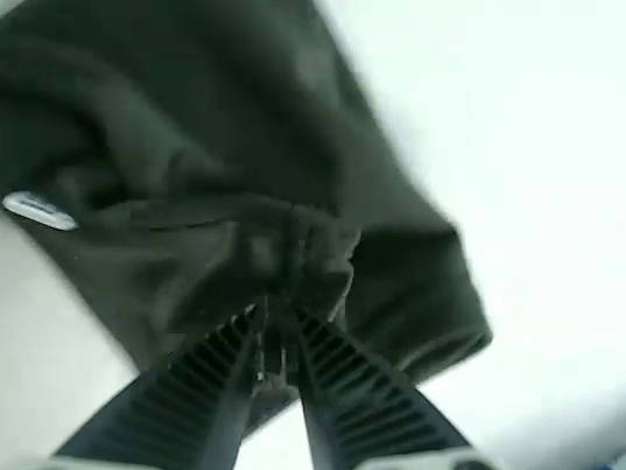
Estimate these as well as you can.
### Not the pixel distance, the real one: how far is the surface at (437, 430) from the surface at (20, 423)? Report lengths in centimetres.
My estimate is 18.3 cm.

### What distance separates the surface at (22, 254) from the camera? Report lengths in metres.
It's about 0.194 m away.

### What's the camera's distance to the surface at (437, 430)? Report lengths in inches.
Estimated at 3.4 in.

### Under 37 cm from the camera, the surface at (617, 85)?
yes

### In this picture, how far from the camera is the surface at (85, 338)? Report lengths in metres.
About 0.202 m.

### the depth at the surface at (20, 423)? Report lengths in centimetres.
About 20.4 cm.

